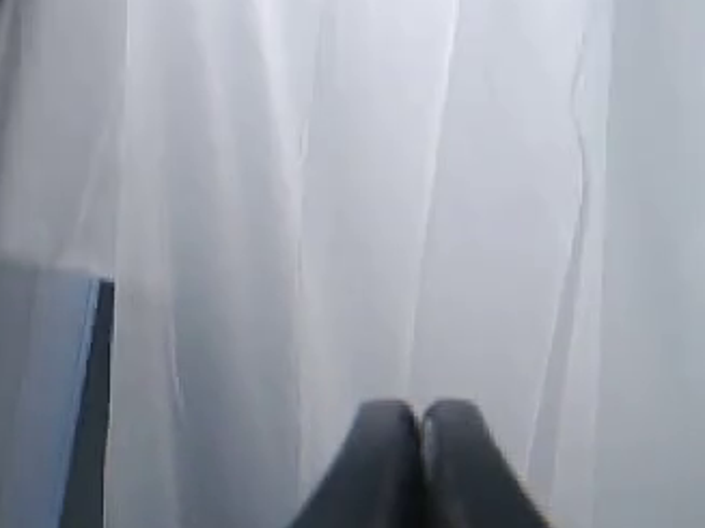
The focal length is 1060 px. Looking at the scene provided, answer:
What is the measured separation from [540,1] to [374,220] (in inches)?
8.83

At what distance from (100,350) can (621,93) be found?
51.5 centimetres

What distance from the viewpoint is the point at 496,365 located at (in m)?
0.818

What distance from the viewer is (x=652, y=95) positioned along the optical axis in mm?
824

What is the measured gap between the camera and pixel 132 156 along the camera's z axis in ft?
3.053

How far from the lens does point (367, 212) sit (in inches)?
33.58

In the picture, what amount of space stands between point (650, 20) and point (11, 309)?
0.626m

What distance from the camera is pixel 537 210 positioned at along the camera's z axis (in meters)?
0.832

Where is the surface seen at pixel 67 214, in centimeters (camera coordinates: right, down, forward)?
(-25.9, -4.6, 98.6)

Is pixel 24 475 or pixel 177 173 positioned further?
pixel 24 475

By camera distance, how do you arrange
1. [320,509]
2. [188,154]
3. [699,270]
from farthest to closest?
[188,154] > [699,270] > [320,509]

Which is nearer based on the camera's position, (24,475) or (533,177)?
(533,177)

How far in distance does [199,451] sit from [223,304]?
0.119m

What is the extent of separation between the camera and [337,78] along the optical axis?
0.873 meters

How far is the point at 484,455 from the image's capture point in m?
0.102

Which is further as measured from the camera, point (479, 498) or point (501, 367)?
point (501, 367)

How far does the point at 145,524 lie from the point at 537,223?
0.399 metres

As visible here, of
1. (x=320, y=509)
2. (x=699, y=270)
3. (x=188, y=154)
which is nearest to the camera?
(x=320, y=509)

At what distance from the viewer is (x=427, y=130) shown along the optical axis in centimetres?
85.7

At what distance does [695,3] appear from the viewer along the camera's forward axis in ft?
2.709

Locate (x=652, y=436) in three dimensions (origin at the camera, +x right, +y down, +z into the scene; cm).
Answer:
(22.6, 12.9, 80.1)

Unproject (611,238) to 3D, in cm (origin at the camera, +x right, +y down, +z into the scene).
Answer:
(20.2, -2.0, 81.9)

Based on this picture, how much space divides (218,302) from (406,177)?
186mm
